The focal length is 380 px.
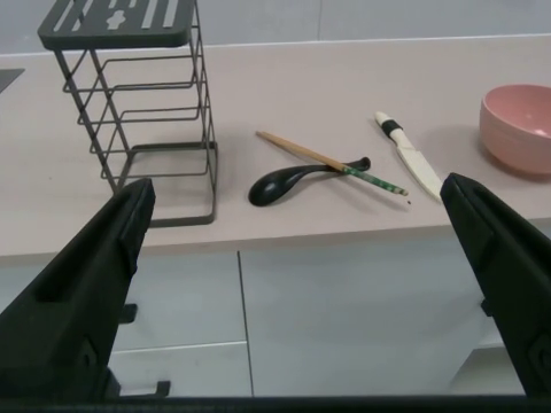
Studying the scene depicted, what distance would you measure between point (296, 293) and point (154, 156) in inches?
10.10

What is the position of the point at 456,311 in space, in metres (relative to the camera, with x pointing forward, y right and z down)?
(0.552, 0.267, 0.155)

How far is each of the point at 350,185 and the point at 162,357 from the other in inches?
14.86

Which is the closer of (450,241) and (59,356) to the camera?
(59,356)

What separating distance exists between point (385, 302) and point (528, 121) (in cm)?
31.9

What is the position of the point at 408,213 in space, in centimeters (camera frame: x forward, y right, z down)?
(41.8, 14.7, 0.8)

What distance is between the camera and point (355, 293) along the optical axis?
49.0cm

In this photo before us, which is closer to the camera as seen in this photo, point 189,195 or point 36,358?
point 36,358

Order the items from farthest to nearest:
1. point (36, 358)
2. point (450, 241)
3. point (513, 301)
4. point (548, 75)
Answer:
point (548, 75) > point (450, 241) > point (513, 301) > point (36, 358)

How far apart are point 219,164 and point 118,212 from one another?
38.7 centimetres

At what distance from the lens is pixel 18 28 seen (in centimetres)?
76.8

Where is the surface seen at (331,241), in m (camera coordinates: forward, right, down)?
(0.399, 0.059, 0.037)

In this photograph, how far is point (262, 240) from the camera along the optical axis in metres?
0.391

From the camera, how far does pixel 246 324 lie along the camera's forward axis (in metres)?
0.517

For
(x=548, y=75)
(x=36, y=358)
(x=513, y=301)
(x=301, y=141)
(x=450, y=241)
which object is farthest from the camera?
(x=548, y=75)

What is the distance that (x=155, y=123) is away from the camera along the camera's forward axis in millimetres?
569

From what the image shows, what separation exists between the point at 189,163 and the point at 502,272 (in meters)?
0.429

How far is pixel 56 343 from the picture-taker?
68mm

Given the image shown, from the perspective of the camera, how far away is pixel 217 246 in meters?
0.389

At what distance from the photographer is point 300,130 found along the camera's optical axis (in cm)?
55.6

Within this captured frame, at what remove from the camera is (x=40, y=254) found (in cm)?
37.8

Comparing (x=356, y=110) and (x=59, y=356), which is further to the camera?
(x=356, y=110)

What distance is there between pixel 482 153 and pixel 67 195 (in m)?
0.536
